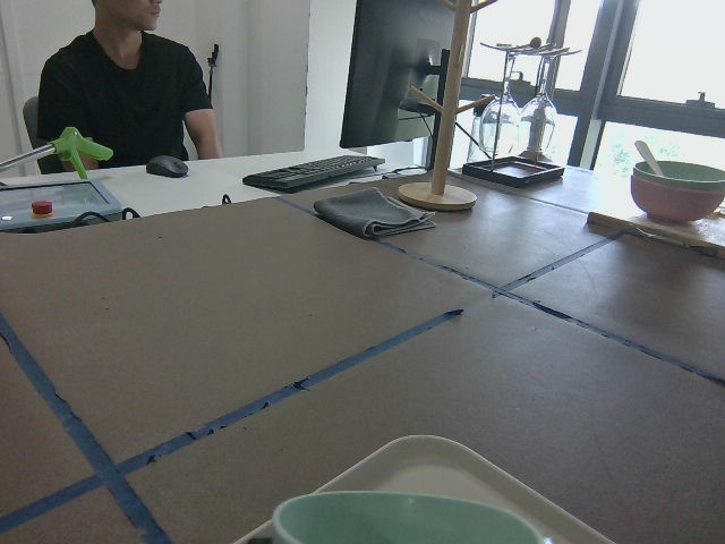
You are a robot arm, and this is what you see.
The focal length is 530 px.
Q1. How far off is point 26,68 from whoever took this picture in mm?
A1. Its depth is about 2070 mm.

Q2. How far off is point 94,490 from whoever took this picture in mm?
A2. Roughly 270 mm from the viewpoint.

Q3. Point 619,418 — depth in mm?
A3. 363 mm, roughly.

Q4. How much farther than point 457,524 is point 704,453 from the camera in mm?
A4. 133 mm.

